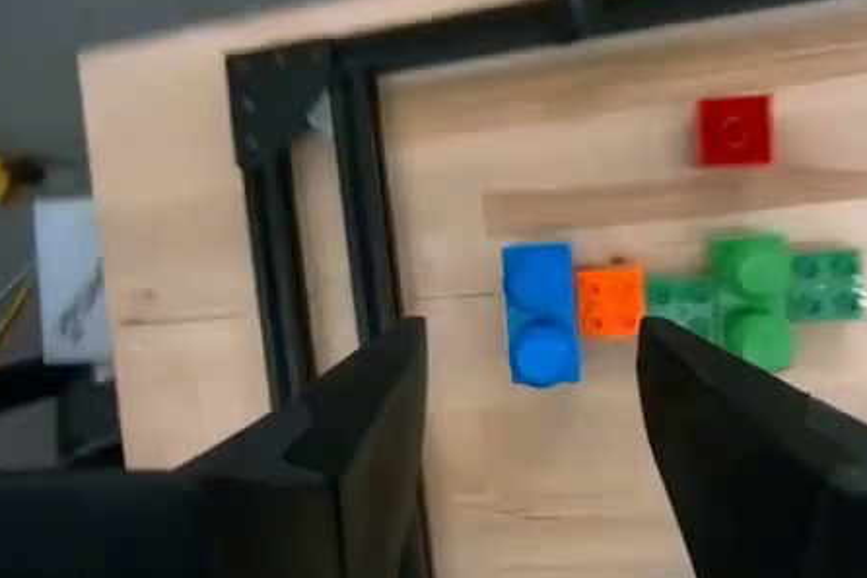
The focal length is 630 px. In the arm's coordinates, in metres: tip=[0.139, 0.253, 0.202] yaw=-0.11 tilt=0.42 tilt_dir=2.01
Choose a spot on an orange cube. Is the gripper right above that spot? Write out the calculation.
Orange cube: at (607, 300)
Going straight down, the gripper lands at: (600, 281)
Offset right in the image ~ 0.003 m
Offset up in the image ~ -0.009 m
Image right, in the arm's axes = (cos(yaw), sin(yaw)) = (cos(-0.11), sin(-0.11)) = (0.994, -0.110)
Image up, in the arm's axes = (-sin(yaw), cos(yaw)) = (0.110, 0.994)
Move = offset right * image right + offset up * image up = 0.003 * (0.994, -0.110) + (-0.009) * (0.110, 0.994) = (0.002, -0.009) m
Target = tip + move = (0.139, 0.253) + (0.002, -0.009) = (0.141, 0.244) m
Length of the move = sqrt(0.002**2 + (-0.009)**2) = 0.009 m
Lined up (within 0.02 m)? 0.009 < 0.02, so yes
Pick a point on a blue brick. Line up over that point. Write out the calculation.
Blue brick: at (539, 312)
Going straight down, the gripper lands at: (600, 281)
Offset right in the image ~ -0.025 m
Offset up in the image ~ -0.012 m
Image right, in the arm's axes = (cos(yaw), sin(yaw)) = (cos(-0.11), sin(-0.11)) = (0.994, -0.110)
Image up, in the arm's axes = (-sin(yaw), cos(yaw)) = (0.110, 0.994)
Move = offset right * image right + offset up * image up = -0.025 * (0.994, -0.110) + (-0.012) * (0.110, 0.994) = (-0.026, -0.009) m
Target = tip + move = (0.139, 0.253) + (-0.026, -0.009) = (0.113, 0.244) m
Length of the move = sqrt((-0.026)**2 + (-0.009)**2) = 0.028 m
Lined up already (within 0.02 m)? 0.028 >= 0.02, so no
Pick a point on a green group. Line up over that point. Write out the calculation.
Green group: at (761, 289)
Going straight down, the gripper lands at: (600, 281)
Offset right in the image ~ 0.071 m
Offset up in the image ~ -0.002 m
Image right, in the arm's axes = (cos(yaw), sin(yaw)) = (cos(-0.11), sin(-0.11)) = (0.994, -0.110)
Image up, in the arm's axes = (-sin(yaw), cos(yaw)) = (0.110, 0.994)
Move = offset right * image right + offset up * image up = 0.071 * (0.994, -0.110) + (-0.002) * (0.110, 0.994) = (0.070, -0.010) m
Target = tip + move = (0.139, 0.253) + (0.070, -0.010) = (0.209, 0.243) m
Length of the move = sqrt(0.070**2 + (-0.010)**2) = 0.071 m
Lined up already (within 0.02 m)? 0.071 >= 0.02, so no
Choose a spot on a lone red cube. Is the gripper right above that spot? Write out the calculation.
Lone red cube: at (735, 131)
Going straight down, the gripper lands at: (600, 281)
Offset right in the image ~ 0.062 m
Offset up in the image ~ 0.070 m
Image right, in the arm's axes = (cos(yaw), sin(yaw)) = (cos(-0.11), sin(-0.11)) = (0.994, -0.110)
Image up, in the arm's axes = (-sin(yaw), cos(yaw)) = (0.110, 0.994)
Move = offset right * image right + offset up * image up = 0.062 * (0.994, -0.110) + 0.070 * (0.110, 0.994) = (0.069, 0.063) m
Target = tip + move = (0.139, 0.253) + (0.069, 0.063) = (0.208, 0.316) m
Length of the move = sqrt(0.069**2 + 0.063**2) = 0.093 m
Lined up (within 0.02 m)? 0.093 >= 0.02, so no
